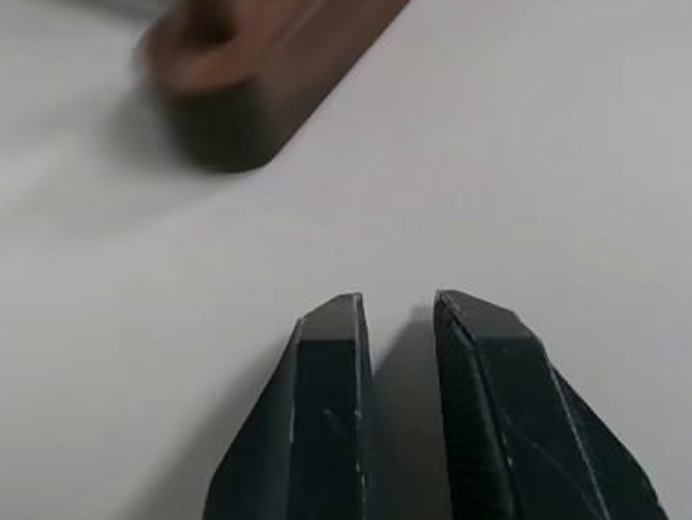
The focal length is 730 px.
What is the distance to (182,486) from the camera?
3.59 inches

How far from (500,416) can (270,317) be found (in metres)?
0.044

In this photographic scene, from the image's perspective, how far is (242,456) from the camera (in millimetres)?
69

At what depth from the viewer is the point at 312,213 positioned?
0.380ft

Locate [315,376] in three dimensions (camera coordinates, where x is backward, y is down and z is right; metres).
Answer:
(-0.076, 0.012, -0.003)

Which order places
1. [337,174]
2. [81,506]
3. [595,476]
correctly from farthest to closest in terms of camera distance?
1. [337,174]
2. [81,506]
3. [595,476]

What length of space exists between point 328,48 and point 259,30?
1.6cm

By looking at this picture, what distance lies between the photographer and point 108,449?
9.5cm

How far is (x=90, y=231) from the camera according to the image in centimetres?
11.7

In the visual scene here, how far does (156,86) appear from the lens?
0.112m

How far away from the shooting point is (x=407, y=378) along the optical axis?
0.098 meters

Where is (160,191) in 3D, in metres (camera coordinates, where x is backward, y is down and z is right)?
(-0.121, -0.012, -0.031)

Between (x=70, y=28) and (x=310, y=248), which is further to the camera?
(x=70, y=28)

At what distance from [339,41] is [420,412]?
69 mm

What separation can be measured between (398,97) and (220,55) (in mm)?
34

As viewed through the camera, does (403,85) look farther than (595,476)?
Yes

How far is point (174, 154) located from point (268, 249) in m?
0.028

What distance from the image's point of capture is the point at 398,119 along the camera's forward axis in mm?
127

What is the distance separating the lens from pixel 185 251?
113 millimetres

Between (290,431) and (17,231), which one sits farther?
(17,231)

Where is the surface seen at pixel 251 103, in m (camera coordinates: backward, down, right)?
(-0.113, -0.025, -0.015)

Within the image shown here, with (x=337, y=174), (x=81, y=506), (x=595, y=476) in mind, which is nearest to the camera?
(x=595, y=476)

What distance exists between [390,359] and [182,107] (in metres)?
0.051
